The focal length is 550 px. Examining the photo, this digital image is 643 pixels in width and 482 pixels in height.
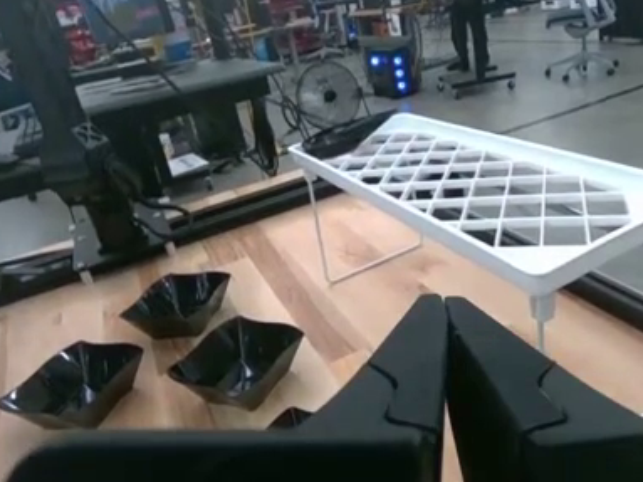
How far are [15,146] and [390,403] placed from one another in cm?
115.1

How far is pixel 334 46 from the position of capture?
3.791 metres

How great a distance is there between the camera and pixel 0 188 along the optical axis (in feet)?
3.466

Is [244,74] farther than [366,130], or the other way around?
[244,74]

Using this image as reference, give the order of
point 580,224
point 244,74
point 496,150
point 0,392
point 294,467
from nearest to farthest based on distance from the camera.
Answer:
point 294,467 → point 580,224 → point 496,150 → point 0,392 → point 244,74

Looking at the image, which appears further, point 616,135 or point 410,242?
point 616,135

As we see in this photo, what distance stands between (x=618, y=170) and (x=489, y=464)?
32.1cm

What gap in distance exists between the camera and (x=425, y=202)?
35.6 cm

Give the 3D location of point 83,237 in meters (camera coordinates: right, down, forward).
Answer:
(-0.317, -0.005, 0.780)

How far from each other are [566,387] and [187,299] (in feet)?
1.793

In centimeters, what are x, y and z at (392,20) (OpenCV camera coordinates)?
(50.6, -156.7, 379.5)

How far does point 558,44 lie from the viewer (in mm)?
4623

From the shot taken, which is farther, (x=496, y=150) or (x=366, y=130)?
(x=366, y=130)

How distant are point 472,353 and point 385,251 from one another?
0.563m

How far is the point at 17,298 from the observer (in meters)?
0.707

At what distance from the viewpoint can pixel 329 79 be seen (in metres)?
3.481

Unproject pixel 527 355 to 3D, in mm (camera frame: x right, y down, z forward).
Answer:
(29, 16, 73)

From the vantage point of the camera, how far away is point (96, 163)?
69.8 cm

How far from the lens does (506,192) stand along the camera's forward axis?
13.73 inches

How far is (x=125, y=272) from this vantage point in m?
0.713

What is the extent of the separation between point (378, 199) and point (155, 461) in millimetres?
349

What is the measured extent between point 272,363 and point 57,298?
13.43 inches

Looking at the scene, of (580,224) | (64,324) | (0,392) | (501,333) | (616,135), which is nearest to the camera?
(501,333)
